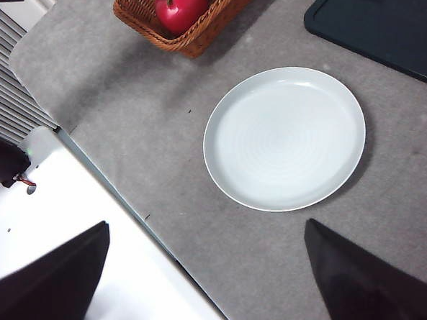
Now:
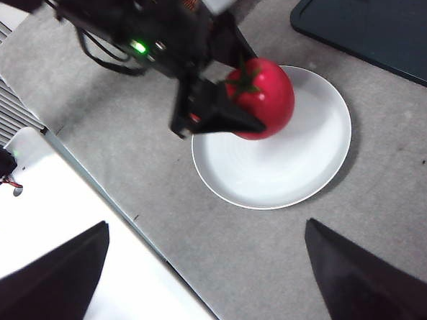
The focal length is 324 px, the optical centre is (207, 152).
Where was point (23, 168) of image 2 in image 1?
[36, 167]
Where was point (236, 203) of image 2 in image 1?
[247, 205]
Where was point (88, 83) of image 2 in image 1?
[101, 83]
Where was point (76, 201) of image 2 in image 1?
[88, 200]
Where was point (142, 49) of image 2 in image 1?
moved
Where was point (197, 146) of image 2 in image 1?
[209, 147]
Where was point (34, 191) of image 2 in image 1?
[46, 190]
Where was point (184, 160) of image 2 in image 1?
[196, 160]
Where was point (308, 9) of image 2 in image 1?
[322, 10]
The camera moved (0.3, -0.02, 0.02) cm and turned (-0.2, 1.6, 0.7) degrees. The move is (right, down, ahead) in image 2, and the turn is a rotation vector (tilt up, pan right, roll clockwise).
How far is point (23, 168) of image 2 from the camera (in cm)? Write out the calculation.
Same point in image 1: (36, 167)
Lens distortion: small
Corrected for the turn = (36, 167) rotated by (0.2, -1.6, -0.7) degrees = (24, 168)
Parallax in x = 24 − 23 = 1 px, too small to triangulate
Depth by eye ≈ 52.6 cm
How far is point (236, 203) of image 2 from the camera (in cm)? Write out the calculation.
Same point in image 1: (247, 205)
Lens distortion: small
Corrected for the turn = (247, 205) rotated by (0.2, -1.6, -0.7) degrees = (238, 203)
Parallax in x = 238 − 236 = 2 px, too small to triangulate
Depth by eye ≈ 36.2 cm
